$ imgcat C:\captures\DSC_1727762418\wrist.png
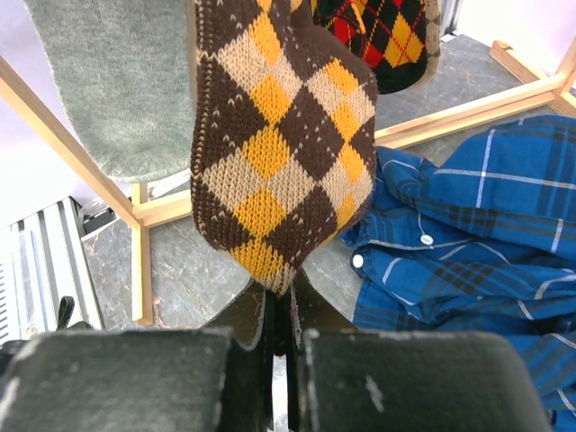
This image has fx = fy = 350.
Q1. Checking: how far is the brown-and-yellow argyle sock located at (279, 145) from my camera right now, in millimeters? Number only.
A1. 95

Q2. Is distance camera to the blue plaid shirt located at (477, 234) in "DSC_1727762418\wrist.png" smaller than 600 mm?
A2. Yes

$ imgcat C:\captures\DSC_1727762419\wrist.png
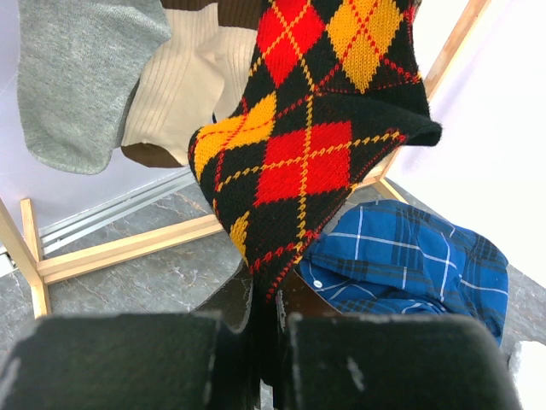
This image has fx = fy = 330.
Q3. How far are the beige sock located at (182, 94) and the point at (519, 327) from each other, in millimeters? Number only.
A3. 602

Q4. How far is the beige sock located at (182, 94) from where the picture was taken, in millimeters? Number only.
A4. 278

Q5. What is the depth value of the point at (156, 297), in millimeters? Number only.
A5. 433

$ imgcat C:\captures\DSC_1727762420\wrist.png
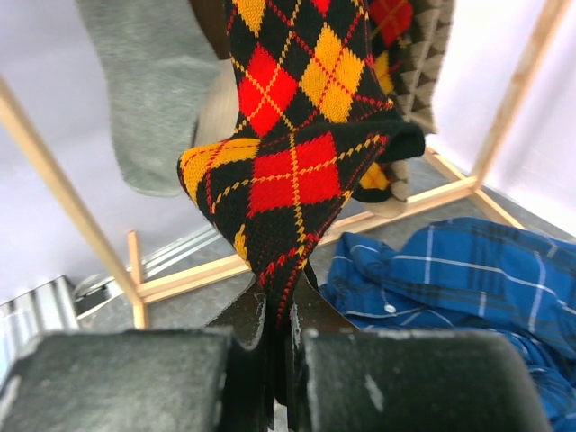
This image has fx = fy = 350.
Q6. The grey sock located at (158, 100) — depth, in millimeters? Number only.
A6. 294

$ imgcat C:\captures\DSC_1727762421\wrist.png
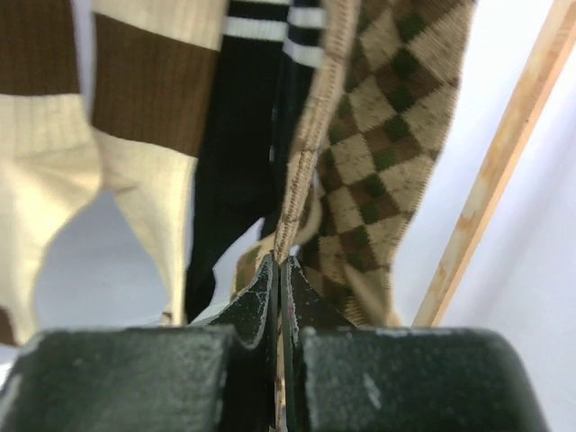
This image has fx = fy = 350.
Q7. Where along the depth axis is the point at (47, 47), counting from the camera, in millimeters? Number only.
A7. 173

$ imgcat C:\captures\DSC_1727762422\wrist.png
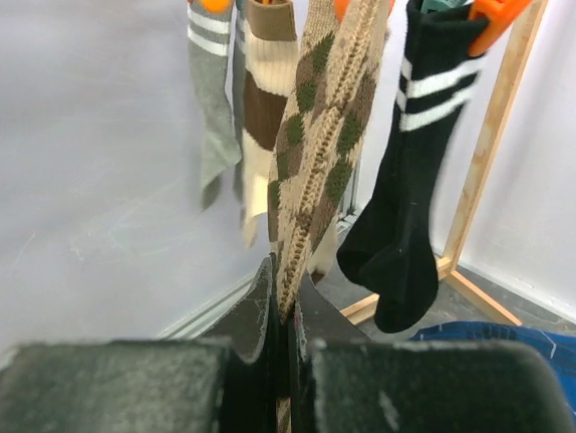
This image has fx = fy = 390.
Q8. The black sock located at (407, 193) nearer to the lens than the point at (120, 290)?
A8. Yes

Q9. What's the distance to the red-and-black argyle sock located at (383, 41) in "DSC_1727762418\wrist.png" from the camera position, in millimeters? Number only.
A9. 312

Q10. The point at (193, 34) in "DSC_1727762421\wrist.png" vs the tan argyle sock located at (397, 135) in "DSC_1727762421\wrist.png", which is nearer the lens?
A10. tan argyle sock located at (397, 135) in "DSC_1727762421\wrist.png"

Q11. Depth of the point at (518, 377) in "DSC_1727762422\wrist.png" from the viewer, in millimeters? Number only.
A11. 32

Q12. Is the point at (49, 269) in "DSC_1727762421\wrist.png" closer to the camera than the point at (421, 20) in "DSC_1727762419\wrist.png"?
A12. Yes

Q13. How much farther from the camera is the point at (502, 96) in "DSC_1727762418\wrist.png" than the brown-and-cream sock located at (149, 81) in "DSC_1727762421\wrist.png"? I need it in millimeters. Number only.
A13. 251

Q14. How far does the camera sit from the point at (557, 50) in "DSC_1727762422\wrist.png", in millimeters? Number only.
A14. 488

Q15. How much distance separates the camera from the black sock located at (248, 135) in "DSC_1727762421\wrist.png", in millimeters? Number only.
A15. 224

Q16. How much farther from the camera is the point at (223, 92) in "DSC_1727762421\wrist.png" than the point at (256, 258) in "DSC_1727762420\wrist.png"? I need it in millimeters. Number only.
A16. 95

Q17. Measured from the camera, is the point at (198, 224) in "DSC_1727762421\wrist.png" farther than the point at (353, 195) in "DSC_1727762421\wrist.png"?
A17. Yes

